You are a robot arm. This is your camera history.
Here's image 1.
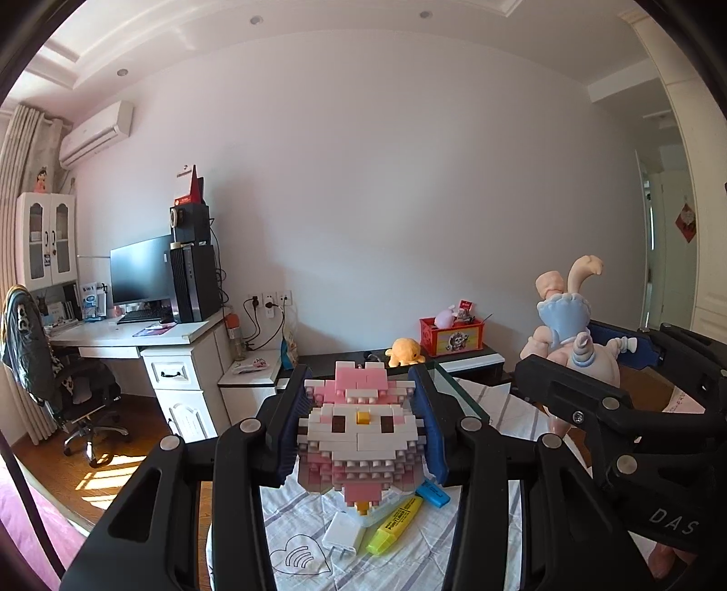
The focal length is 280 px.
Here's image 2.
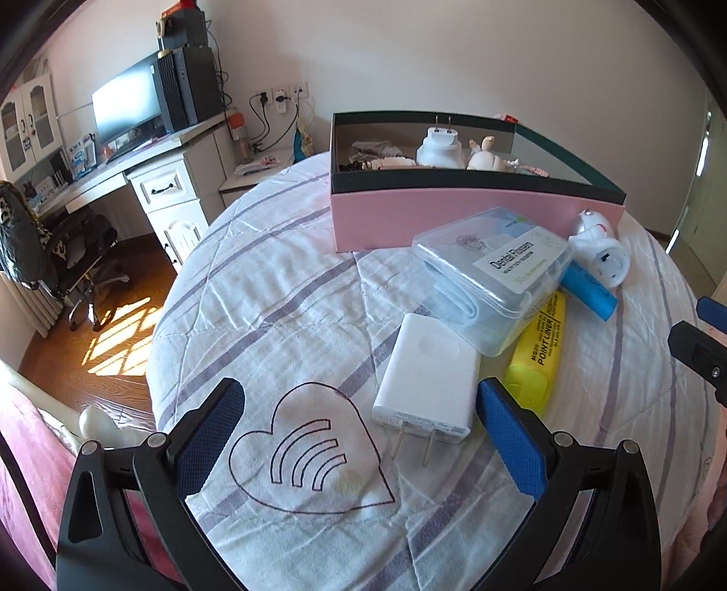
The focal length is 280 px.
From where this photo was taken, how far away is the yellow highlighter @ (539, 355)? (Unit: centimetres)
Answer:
11 centimeters
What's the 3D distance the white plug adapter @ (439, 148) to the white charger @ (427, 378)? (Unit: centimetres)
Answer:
22 centimeters
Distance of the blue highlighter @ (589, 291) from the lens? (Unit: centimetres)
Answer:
13 centimeters
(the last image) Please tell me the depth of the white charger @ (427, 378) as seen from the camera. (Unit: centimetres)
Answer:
11 centimeters
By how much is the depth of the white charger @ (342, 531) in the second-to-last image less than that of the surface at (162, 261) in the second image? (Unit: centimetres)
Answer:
117 centimeters
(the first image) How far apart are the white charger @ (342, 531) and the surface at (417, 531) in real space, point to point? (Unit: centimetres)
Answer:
9 centimeters
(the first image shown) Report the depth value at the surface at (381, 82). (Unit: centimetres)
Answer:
137 centimeters
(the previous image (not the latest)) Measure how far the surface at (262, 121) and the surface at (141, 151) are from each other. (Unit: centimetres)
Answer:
93 centimeters
